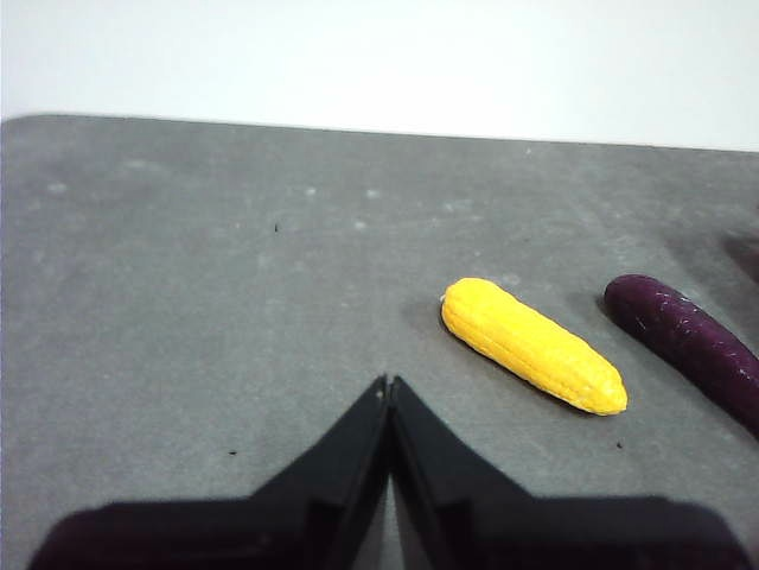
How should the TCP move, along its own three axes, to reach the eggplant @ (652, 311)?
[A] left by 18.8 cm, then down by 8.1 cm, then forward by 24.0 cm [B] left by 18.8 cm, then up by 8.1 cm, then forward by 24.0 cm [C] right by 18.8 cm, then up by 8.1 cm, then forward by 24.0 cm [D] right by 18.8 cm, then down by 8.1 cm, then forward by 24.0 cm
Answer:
[D] right by 18.8 cm, then down by 8.1 cm, then forward by 24.0 cm
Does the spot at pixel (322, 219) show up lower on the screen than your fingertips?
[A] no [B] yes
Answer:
[A] no
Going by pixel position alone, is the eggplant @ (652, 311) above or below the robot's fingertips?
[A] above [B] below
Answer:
[A] above
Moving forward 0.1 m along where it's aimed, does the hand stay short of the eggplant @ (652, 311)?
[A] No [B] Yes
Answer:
[B] Yes
